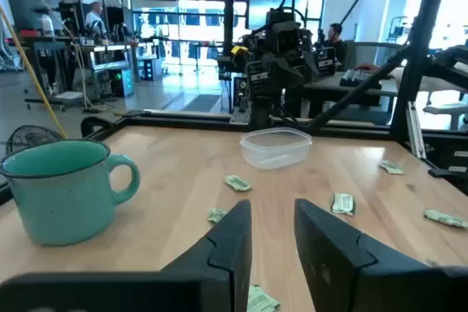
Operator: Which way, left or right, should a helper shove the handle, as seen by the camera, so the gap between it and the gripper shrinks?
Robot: right
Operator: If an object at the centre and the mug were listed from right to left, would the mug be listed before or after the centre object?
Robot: after
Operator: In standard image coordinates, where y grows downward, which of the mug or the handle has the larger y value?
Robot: the mug
